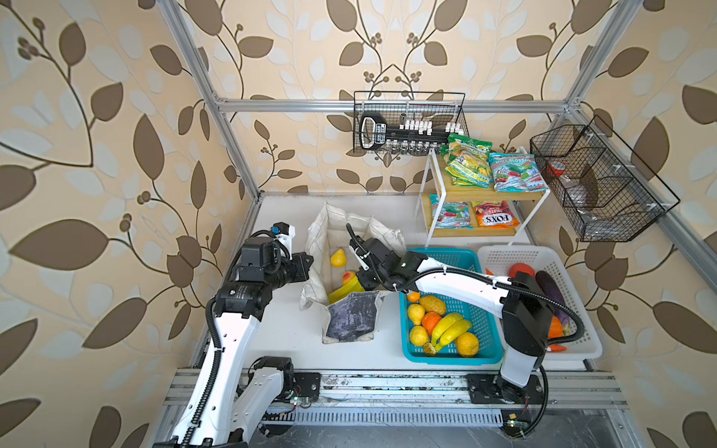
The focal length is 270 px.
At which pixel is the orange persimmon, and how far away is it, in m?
(429, 321), 0.815 m
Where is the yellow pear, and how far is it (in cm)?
(415, 311), 84.6 cm
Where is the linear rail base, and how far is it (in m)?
(352, 398), 0.741 m
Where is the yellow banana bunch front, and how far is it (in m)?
(449, 327), 0.787 m
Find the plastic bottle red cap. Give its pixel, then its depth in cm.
(555, 168), 82.4 cm
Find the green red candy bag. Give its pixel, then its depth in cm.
(453, 215), 90.1 cm
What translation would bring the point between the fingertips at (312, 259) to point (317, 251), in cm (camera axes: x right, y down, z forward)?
0.5, -1.6, 4.4
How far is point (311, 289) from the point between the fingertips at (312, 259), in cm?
8.6
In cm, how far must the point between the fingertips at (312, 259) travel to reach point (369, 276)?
15.9
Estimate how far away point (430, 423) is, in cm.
71.1
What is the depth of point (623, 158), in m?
0.74
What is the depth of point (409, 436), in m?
0.69
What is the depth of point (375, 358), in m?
0.83
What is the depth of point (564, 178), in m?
0.84
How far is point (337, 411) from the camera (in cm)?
72.2
